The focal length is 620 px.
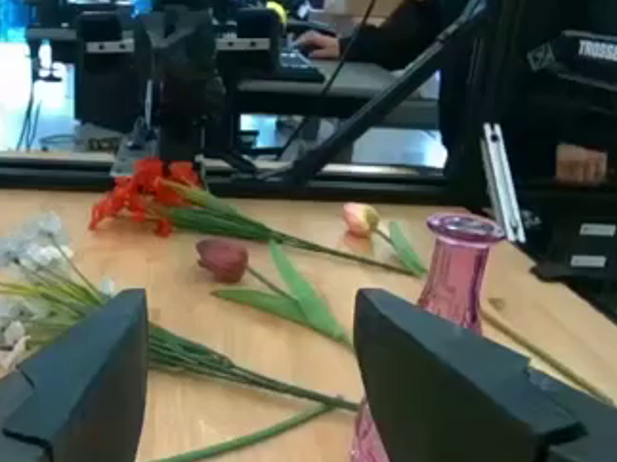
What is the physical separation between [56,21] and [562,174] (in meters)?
0.997

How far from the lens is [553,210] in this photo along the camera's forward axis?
2.823ft

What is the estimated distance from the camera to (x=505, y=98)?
789mm

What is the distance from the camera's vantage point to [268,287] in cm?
55.3

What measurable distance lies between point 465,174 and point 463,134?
5.0 centimetres

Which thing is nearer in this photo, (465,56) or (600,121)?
(465,56)

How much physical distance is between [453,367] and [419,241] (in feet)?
2.070

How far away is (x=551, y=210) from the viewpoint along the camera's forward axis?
860 mm

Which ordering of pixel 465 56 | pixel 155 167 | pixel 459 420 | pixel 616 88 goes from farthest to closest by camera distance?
pixel 616 88, pixel 465 56, pixel 155 167, pixel 459 420

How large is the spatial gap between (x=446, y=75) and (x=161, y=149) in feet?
1.266

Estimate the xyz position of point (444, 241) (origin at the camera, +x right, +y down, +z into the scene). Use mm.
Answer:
(58, 4, 286)

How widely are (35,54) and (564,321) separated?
114.8 cm

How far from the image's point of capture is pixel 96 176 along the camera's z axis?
2.446 ft

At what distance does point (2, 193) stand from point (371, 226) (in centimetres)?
43.6

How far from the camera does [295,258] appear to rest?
0.615 metres

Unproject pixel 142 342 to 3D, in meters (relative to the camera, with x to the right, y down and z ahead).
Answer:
(-0.025, 0.017, 0.092)

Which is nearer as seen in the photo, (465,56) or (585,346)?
(585,346)

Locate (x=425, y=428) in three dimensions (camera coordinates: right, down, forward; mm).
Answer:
(15, 27, 88)

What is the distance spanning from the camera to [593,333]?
0.548 m

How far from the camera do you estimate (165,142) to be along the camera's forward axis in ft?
2.337

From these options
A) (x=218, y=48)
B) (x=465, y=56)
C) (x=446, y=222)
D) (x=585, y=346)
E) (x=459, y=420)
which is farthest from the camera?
(x=465, y=56)

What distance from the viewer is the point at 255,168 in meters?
0.805

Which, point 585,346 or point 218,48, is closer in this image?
point 585,346
